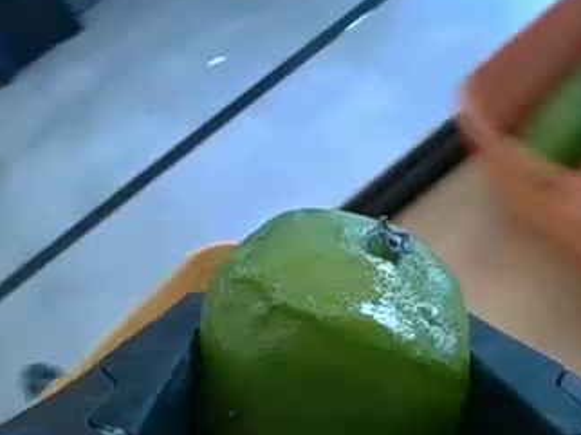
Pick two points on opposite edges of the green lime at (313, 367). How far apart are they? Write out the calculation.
Actual size ≈ 3.7 cm
Endpoints: (201, 367), (470, 367)
Size in the image = 470 - 201 = 269 px
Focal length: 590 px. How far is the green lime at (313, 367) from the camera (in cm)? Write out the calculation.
Depth = focal length × actual size / size in the image = 590 × 3.7 / 269 = 8.1 cm
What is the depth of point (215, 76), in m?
2.058
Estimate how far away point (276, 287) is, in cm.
8.1
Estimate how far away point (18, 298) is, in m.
1.743
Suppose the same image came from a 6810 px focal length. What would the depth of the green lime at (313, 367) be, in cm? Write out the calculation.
Depth = focal length × actual size / size in the image = 6810 × 3.7 / 269 = 93.7 cm
